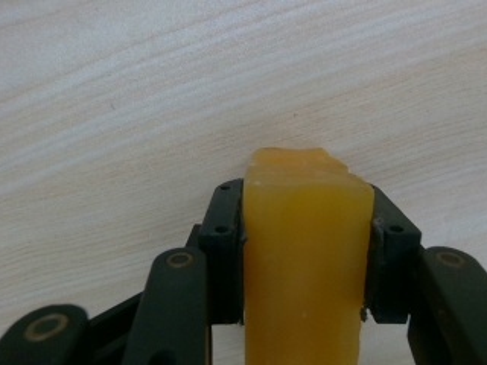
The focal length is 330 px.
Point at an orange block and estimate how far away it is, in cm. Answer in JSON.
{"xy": [305, 251], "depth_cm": 7.8}
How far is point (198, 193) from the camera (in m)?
0.137
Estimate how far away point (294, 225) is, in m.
0.077
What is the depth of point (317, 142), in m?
0.132
